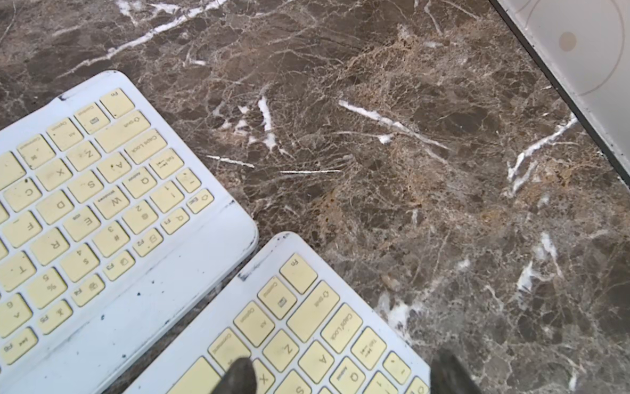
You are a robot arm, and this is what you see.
(1) Distance of pixel 409,0 relative to pixel 335,37 (centimeters)?
Solution: about 8.2 cm
(2) Distance of pixel 210,263 relative to pixel 423,302 (centimeters)?
Solution: about 12.3 cm
(3) Distance of pixel 566,302 relative to pixel 279,100 (centimeters)?
Solution: about 22.3 cm
(4) At what distance from the camera does pixel 279,100 appear (centimeters)?
Solution: about 25.0 cm
(5) How far from the camera would you say pixel 566,302 is (centimeters)?
Solution: about 21.6 cm
(6) Report the depth value at pixel 409,0. Give it in centimeters.
Solution: about 29.8 cm
(7) Compute the depth of pixel 423,302 in camera coordinates. Give it in centimeters.
Solution: about 21.0 cm
